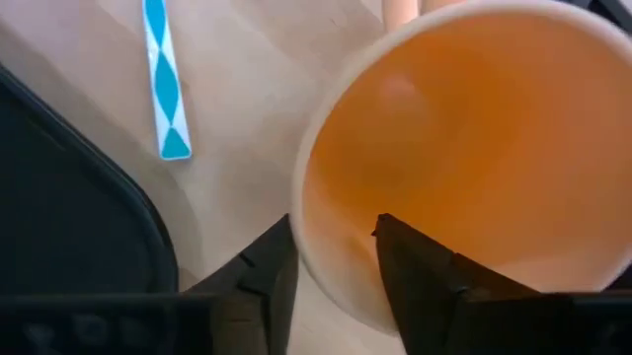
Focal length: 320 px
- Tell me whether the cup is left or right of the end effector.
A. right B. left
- A.
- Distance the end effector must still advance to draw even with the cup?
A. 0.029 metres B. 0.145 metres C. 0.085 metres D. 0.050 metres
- D.
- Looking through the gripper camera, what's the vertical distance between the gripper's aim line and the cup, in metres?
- Up 0.020 metres.
